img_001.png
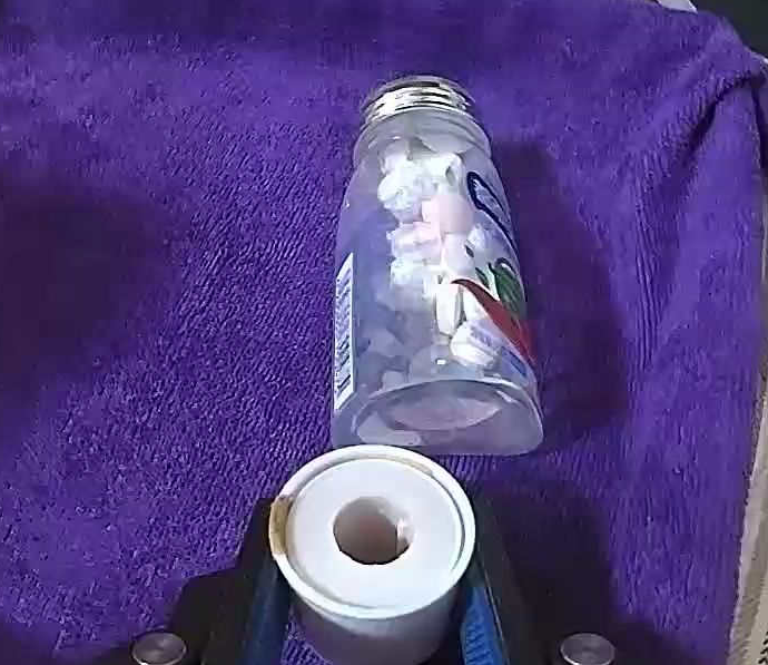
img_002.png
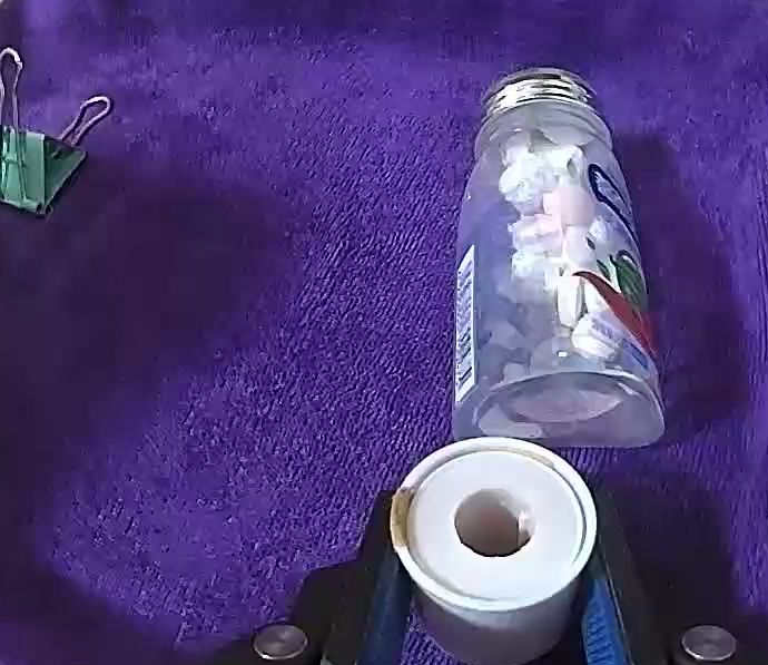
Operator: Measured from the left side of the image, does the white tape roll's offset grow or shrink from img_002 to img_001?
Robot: shrink
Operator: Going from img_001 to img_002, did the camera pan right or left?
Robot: left
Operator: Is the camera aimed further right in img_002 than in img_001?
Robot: no
